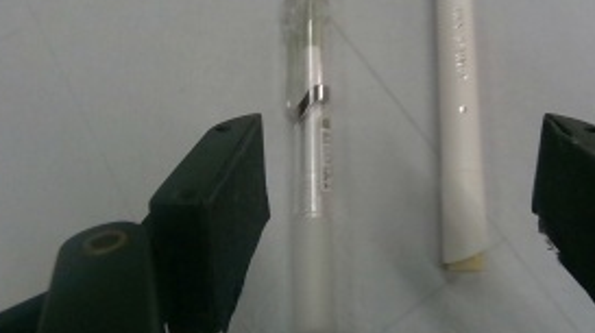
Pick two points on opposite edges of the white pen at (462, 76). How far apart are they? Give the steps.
Actual span ≈ 1.2 cm
Edges: (439, 78), (476, 76)
Apparent span = √((476 - 439)² + (78 - 76)²) = 37 px
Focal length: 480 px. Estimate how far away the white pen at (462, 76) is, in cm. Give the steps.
Distance = focal length × actual span / apparent span = 480 × 1.2 / 37 = 15.6 cm
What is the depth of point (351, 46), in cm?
17.2
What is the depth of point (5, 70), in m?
0.170
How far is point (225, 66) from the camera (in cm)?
16.9
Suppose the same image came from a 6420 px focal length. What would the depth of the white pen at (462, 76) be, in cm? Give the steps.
Distance = focal length × actual span / apparent span = 6420 × 1.2 / 37 = 208.2 cm
